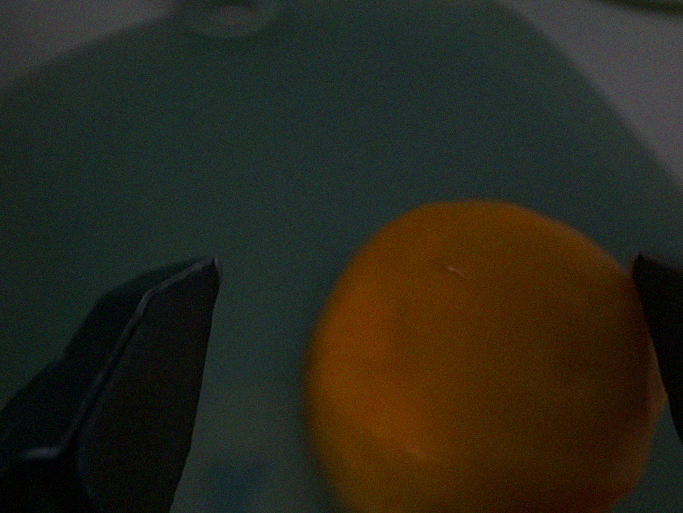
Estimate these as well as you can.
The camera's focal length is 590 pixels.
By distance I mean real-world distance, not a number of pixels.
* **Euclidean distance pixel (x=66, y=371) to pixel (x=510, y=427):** 6 centimeters
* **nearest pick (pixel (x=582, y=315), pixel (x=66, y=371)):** pixel (x=66, y=371)
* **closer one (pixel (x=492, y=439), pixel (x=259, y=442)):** pixel (x=492, y=439)
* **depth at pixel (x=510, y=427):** 9 centimeters
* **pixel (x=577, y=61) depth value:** 21 centimeters
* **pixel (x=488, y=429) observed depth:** 9 centimeters
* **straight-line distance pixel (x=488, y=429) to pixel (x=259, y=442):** 6 centimeters
